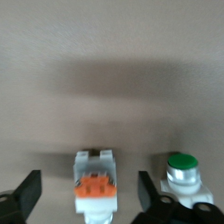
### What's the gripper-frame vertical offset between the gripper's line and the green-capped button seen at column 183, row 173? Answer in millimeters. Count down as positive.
-12

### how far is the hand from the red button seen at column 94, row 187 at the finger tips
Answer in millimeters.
11

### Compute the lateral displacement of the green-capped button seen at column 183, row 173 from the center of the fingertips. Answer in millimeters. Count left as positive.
-81

